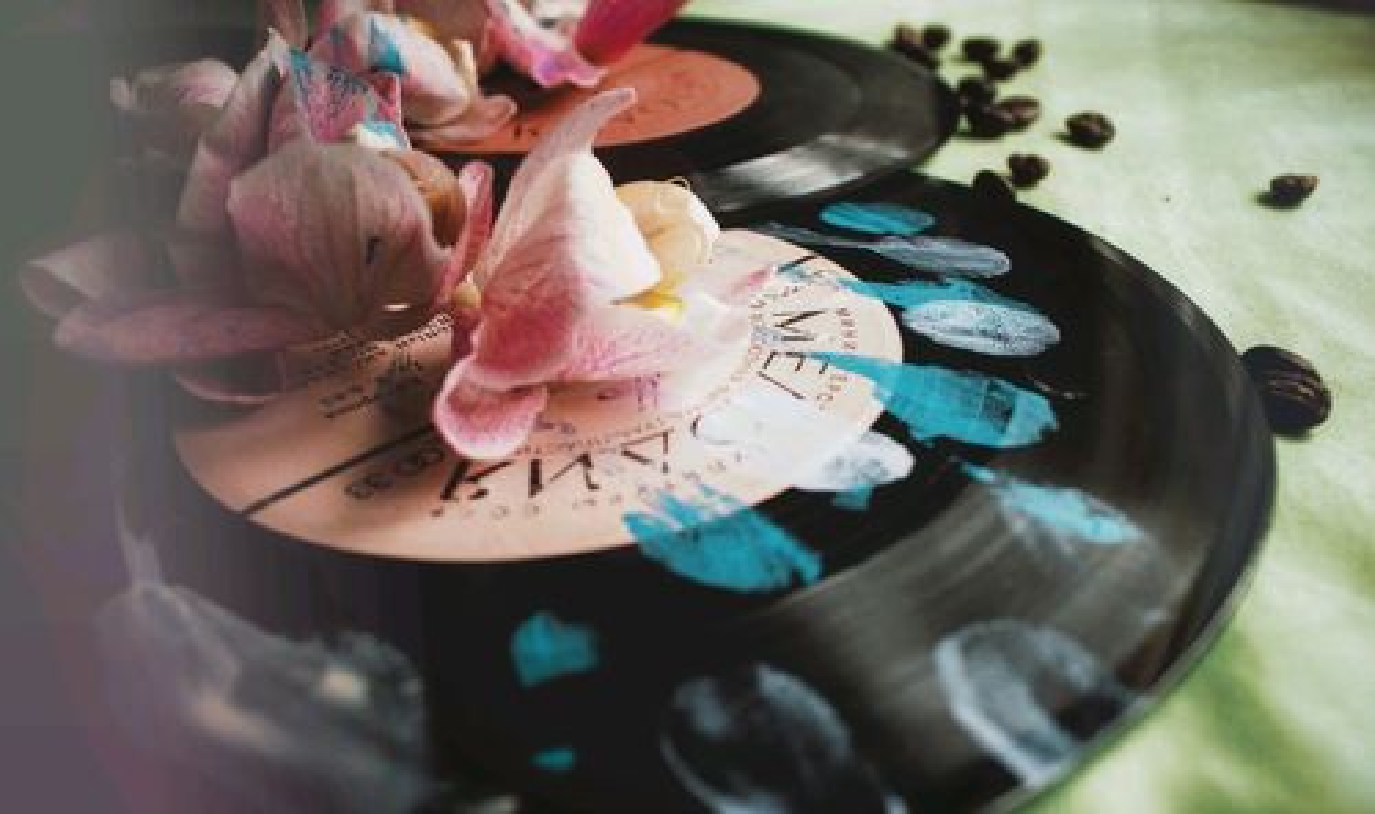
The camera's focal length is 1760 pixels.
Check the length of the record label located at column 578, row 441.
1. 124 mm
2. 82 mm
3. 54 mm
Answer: 2. 82 mm
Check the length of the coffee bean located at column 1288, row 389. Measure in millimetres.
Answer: 13 mm
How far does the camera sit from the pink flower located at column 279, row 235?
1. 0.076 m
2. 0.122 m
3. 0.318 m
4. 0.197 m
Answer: 4. 0.197 m
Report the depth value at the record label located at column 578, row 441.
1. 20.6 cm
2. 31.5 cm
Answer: 1. 20.6 cm
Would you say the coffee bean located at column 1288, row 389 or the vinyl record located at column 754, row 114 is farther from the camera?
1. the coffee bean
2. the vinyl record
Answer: 2. the vinyl record
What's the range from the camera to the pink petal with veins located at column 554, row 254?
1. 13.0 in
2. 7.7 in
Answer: 2. 7.7 in
